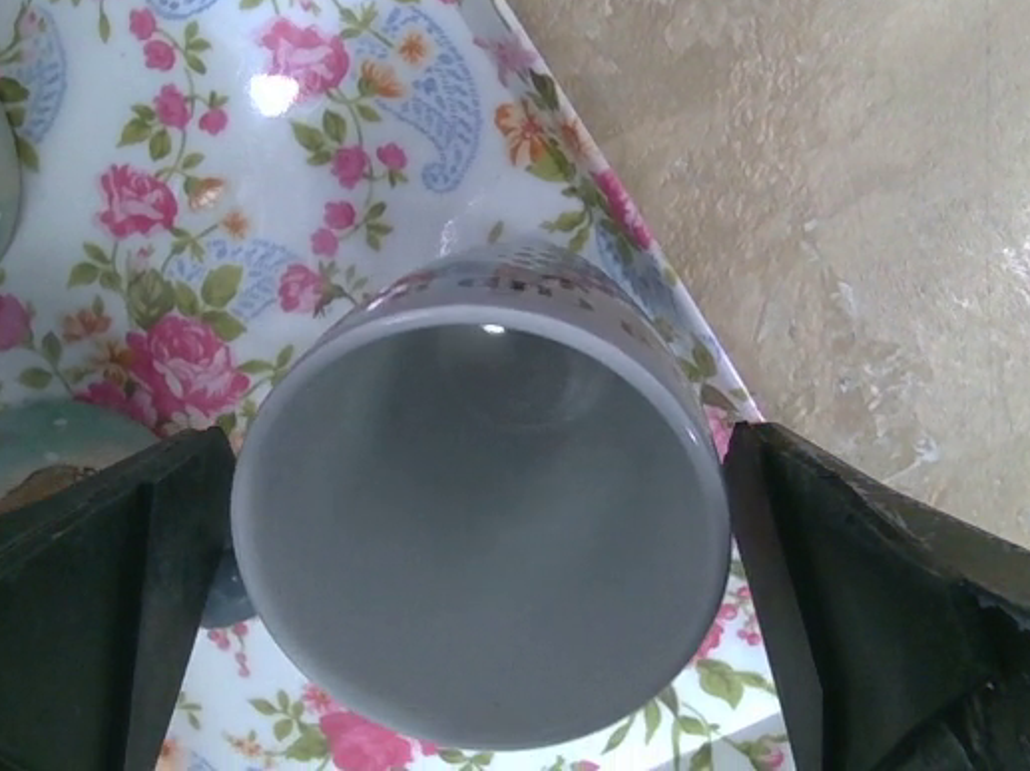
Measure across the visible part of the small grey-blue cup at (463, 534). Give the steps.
Physical span ≈ 7.3 cm
Opposite edges: (290, 659), (680, 379)
Span in the image = √((680 − 290)² + (659 − 379)²) = 480 px
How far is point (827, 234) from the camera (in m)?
0.19
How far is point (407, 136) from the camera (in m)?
0.19
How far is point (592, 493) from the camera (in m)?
0.17
